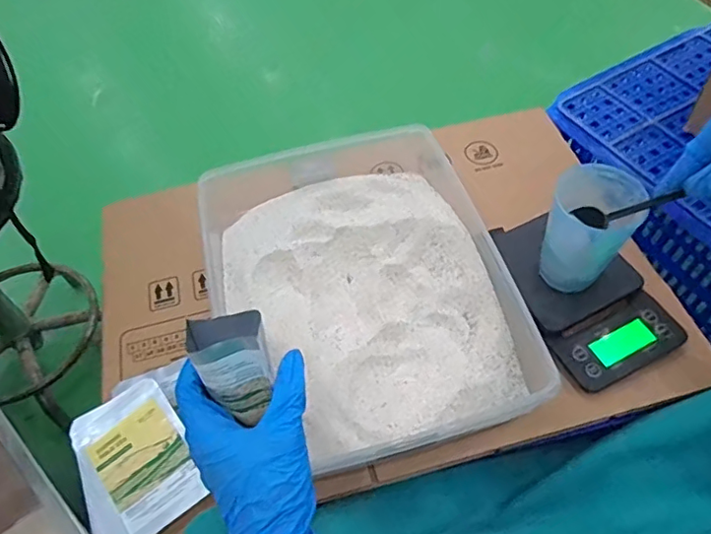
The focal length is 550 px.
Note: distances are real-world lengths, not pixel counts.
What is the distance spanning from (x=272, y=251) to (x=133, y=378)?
0.191m

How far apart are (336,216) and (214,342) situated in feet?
1.162

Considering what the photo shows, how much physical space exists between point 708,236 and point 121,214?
729 mm

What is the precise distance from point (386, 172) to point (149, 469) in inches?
17.48

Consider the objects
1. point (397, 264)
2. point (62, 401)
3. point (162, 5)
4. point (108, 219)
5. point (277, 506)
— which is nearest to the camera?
point (277, 506)

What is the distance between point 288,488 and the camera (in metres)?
0.337

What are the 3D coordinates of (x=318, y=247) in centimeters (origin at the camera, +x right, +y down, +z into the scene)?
(-4.2, -2.2, 62.6)

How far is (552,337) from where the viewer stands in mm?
560

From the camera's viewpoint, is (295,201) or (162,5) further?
(162,5)

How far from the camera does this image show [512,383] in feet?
1.739

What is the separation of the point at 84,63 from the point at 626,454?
1401 mm

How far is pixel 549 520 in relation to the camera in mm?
499

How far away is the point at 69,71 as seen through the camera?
1.334 meters

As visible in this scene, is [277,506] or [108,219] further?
[108,219]

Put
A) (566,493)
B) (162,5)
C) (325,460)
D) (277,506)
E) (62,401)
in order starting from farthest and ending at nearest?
(162,5) > (62,401) > (566,493) > (325,460) > (277,506)

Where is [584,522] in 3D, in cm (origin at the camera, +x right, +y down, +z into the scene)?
(20.3, 22.7, 49.3)

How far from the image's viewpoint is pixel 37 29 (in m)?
1.266

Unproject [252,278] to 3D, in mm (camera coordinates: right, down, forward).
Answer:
(-109, 12, 585)

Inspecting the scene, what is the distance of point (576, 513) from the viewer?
50.1cm

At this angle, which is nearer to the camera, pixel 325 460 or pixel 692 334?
pixel 325 460

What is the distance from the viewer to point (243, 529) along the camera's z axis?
340mm

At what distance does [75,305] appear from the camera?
118.8 centimetres

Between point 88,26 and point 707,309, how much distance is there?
1413 millimetres
